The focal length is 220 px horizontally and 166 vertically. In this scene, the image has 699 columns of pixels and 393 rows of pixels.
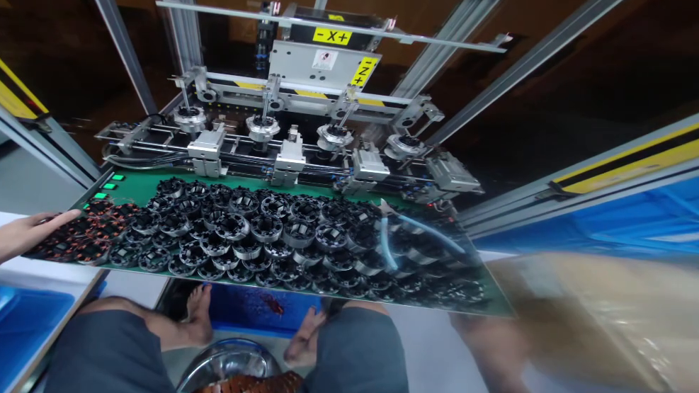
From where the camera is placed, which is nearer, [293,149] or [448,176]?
[293,149]

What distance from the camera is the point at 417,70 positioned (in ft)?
3.463

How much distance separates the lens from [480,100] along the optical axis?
0.816 m

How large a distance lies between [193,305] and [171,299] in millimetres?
204

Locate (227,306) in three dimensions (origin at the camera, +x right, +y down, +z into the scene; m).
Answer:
(-0.573, 0.699, 1.021)

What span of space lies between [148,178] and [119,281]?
77.8cm

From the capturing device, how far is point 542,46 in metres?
0.679

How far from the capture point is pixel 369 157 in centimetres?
51.5

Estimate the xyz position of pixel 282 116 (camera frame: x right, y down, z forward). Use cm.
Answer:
(-20.7, -34.6, 65.2)

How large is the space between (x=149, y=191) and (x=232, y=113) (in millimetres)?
805

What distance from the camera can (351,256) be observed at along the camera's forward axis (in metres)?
0.401

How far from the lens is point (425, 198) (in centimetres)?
62.5

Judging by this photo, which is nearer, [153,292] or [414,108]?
[414,108]

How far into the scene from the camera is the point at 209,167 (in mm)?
424

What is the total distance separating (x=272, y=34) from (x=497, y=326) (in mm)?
944

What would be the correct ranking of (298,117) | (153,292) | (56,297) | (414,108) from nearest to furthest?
(56,297)
(414,108)
(298,117)
(153,292)

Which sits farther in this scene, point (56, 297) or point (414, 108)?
point (414, 108)

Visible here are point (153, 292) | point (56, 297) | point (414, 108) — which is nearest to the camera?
point (56, 297)

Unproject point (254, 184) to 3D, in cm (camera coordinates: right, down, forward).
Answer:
(-24.0, -3.9, 52.9)

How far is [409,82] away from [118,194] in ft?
4.193

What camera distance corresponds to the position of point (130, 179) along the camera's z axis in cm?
39.4

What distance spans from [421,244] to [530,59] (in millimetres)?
708

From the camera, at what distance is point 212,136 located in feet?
1.282
